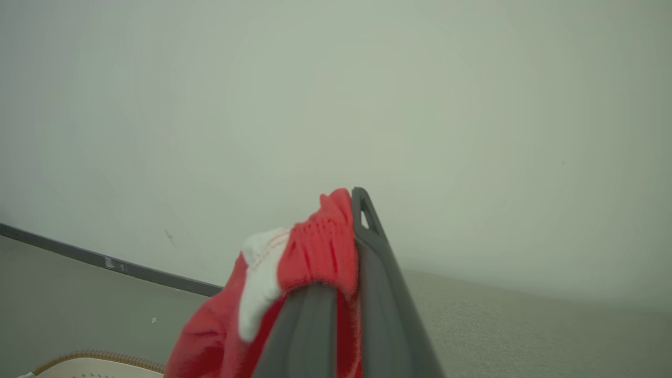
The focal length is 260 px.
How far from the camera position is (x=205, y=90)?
521mm

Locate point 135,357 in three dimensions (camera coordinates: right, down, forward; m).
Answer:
(-0.438, 0.374, 0.542)

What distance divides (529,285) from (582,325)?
0.210m

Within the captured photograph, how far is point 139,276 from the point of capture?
2.397 feet

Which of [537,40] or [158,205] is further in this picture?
[158,205]

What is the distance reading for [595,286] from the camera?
1.873 ft

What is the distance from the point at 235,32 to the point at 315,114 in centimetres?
20.5

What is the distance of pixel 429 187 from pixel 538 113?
22.9cm

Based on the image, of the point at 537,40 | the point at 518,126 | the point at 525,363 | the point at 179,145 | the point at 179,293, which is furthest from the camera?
the point at 179,293

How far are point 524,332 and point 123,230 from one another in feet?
2.977

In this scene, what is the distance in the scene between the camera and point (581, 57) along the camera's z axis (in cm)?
41.0

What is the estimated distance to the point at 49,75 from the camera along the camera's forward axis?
0.550 meters

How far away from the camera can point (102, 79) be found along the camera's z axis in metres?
0.539

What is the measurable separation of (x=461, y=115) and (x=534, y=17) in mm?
179

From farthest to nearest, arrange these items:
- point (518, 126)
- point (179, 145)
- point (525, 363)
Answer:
point (179, 145)
point (518, 126)
point (525, 363)

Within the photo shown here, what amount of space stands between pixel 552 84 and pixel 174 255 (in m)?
0.926

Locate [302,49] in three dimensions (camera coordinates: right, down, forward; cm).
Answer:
(-6.2, -24.8, 46.8)

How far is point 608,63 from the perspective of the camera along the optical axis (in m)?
0.406

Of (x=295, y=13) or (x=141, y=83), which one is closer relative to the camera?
(x=295, y=13)

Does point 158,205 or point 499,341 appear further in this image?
point 158,205

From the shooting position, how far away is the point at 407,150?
514 mm

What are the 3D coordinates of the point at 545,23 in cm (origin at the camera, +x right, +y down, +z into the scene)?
(33.4, -25.9, 39.9)

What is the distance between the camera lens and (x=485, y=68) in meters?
0.440
